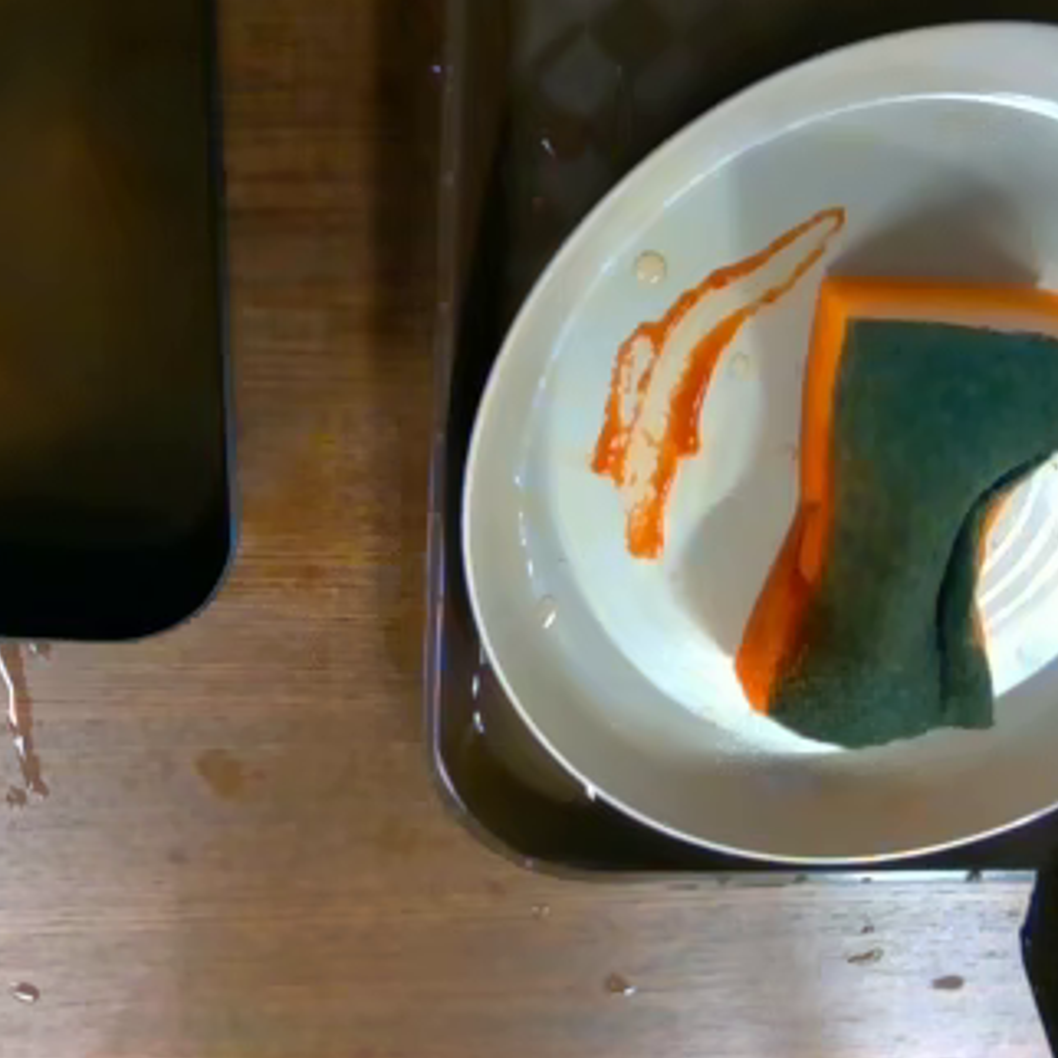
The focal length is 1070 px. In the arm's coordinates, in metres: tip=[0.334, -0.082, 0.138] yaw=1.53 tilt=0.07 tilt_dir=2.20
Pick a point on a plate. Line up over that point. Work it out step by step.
Plate: at (1026, 152)
Going straight down, the gripper lands at: (470, 435)
Offset right in the image ~ 0.113 m
Offset up in the image ~ 0.054 m
Image right, in the arm's axes = (cos(yaw), sin(yaw)) = (cos(1.53), sin(1.53)) = (0.041, 0.999)
Image up, in the arm's axes = (-sin(yaw), cos(yaw)) = (-0.999, 0.041)
Move = offset right * image right + offset up * image up = 0.113 * (0.041, 0.999) + 0.054 * (-0.999, 0.041) = (-0.049, 0.115) m
Goal = tip + move = (0.334, -0.082) + (-0.049, 0.115) = (0.285, 0.033) m
Distance to move = sqrt((-0.049)**2 + 0.115**2) = 0.125 m
Already lined up (within 0.02 m)? 0.125 >= 0.02, so no
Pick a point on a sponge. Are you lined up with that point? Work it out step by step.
Sponge: at (961, 372)
Going straight down, the gripper lands at: (470, 435)
Offset right in the image ~ 0.093 m
Offset up in the image ~ 0.016 m
Image right, in the arm's axes = (cos(yaw), sin(yaw)) = (cos(1.53), sin(1.53)) = (0.041, 0.999)
Image up, in the arm's axes = (-sin(yaw), cos(yaw)) = (-0.999, 0.041)
Move = offset right * image right + offset up * image up = 0.093 * (0.041, 0.999) + 0.016 * (-0.999, 0.041) = (-0.012, 0.094) m
Goal = tip + move = (0.334, -0.082) + (-0.012, 0.094) = (0.322, 0.012) m
Distance to move = sqrt((-0.012)**2 + 0.094**2) = 0.095 m
Lined up (within 0.02 m)? 0.095 >= 0.02, so no
